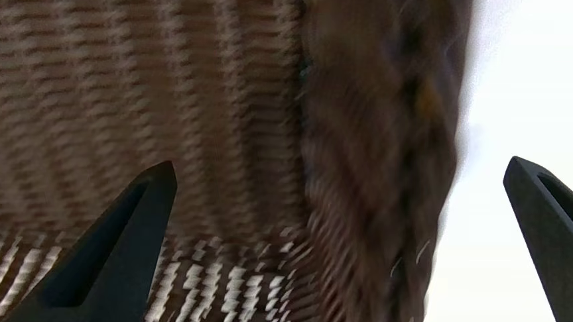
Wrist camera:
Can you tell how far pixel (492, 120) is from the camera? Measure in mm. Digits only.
209
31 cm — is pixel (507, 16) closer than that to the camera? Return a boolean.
true
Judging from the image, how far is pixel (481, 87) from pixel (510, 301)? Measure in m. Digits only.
0.138
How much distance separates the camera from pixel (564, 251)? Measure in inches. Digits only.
3.7
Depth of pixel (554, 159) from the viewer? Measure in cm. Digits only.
21.3
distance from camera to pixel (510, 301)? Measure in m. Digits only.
0.252
